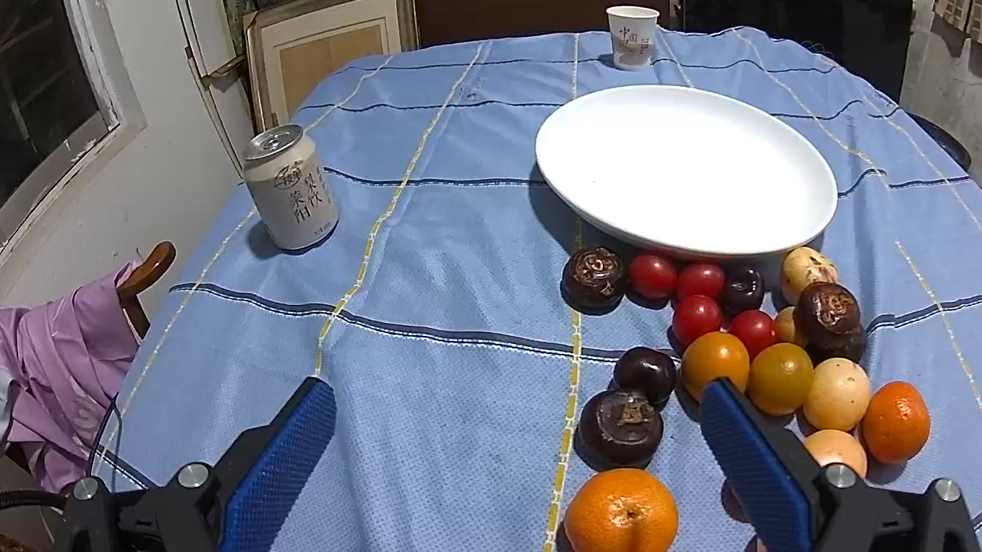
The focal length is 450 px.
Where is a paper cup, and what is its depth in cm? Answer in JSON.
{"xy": [633, 25], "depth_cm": 51.8}
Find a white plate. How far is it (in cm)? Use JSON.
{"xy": [673, 168], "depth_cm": 36.8}
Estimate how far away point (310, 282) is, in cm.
30.9
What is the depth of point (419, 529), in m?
0.18
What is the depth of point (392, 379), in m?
0.24
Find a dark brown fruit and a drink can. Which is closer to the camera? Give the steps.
Dark brown fruit: at (645, 371), depth ≈ 21.2 cm
Drink can: at (283, 175), depth ≈ 29.5 cm
Depths: 21.2 < 29.5
Answer: dark brown fruit
